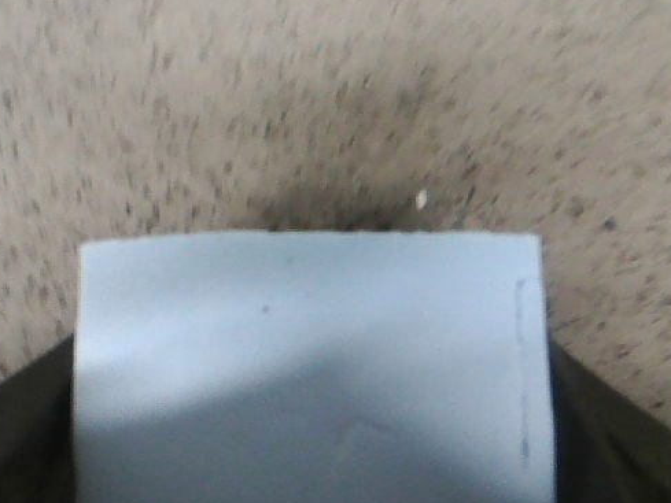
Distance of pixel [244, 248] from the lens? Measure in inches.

3.3 inches

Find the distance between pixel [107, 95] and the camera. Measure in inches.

6.7 inches

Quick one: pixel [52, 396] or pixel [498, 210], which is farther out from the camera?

Pixel [498, 210]

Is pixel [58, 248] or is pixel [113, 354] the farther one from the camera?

Pixel [58, 248]

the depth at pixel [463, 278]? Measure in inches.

3.3 inches

